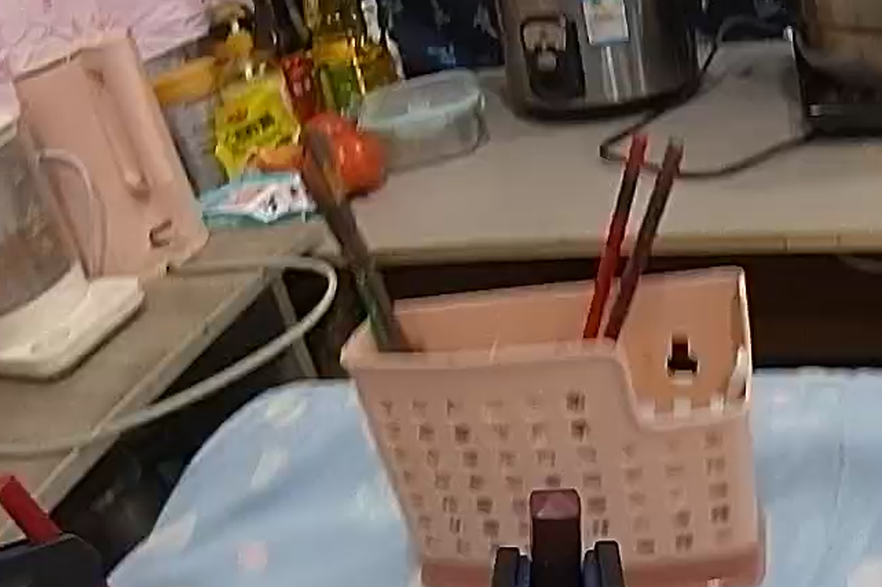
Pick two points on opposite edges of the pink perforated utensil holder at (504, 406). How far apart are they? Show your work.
Physical size ≈ 17.9 cm
Edges: (384, 464), (749, 427)
Size in the image = √((749 - 384)² + (464 - 427)²) = 367 px
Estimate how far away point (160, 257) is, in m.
0.777
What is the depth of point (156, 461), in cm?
77.8
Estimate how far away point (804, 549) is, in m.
0.430
